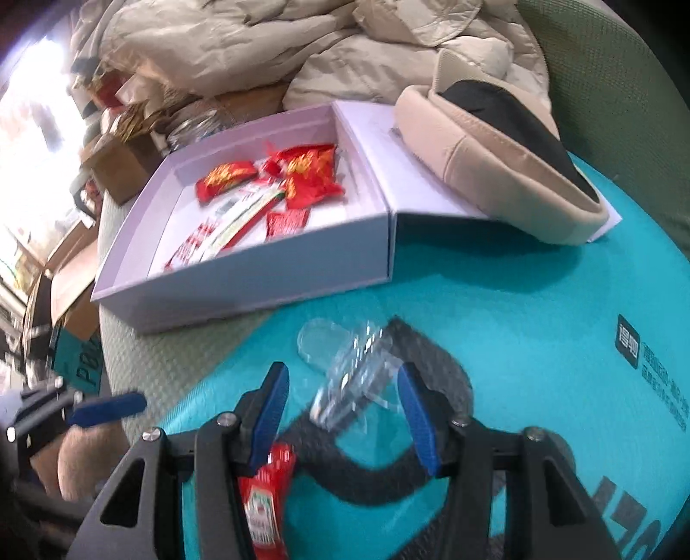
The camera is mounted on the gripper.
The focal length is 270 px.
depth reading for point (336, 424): 13.3 centimetres
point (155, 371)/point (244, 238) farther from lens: point (244, 238)
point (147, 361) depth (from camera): 16.7 centimetres
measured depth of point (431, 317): 15.8 centimetres
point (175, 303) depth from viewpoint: 15.6 centimetres
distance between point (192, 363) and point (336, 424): 11.0 centimetres
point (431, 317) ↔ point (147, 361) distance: 21.6 centimetres
